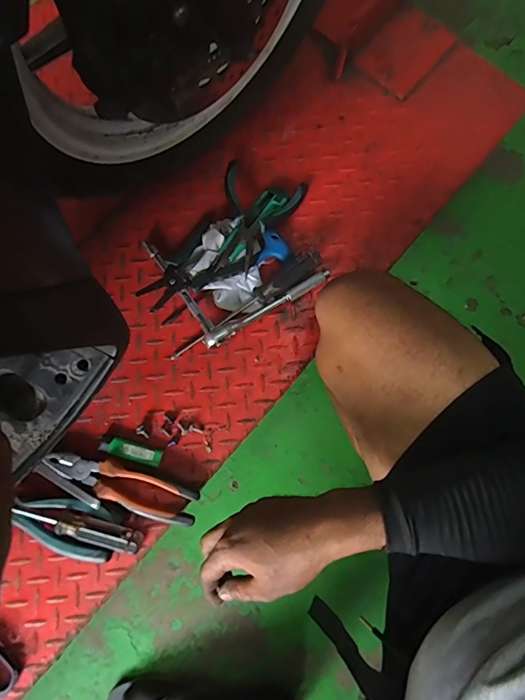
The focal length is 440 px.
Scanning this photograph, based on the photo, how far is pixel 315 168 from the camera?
0.66m

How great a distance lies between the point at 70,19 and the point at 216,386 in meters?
0.41

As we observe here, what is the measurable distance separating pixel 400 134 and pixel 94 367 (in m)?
0.58

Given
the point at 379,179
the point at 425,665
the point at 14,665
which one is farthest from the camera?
the point at 379,179

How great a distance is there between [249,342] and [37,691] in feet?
1.97

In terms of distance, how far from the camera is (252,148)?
651 millimetres

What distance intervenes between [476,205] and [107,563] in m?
0.82

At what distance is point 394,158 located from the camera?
657 mm

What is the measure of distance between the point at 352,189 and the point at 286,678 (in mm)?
729

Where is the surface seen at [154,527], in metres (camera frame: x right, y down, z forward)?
(-0.137, 0.224, 0.555)

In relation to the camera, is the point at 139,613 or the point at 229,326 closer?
the point at 229,326

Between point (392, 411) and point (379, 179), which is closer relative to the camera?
point (392, 411)

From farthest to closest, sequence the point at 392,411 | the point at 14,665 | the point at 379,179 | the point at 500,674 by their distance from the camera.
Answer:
the point at 379,179
the point at 14,665
the point at 392,411
the point at 500,674

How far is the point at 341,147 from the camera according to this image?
0.66 meters

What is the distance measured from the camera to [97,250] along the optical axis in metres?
0.62

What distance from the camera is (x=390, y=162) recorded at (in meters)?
0.66

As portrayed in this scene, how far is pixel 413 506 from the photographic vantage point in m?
0.35

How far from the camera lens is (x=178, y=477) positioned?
1.839ft

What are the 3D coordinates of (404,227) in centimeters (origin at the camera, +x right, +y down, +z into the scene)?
(20.5, -17.8, 63.8)

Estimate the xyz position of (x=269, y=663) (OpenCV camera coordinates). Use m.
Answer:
(0.010, 0.470, 0.659)

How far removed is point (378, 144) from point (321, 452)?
1.586 ft

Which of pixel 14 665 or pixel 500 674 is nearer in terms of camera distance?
pixel 500 674

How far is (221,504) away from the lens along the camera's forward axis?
0.70 metres
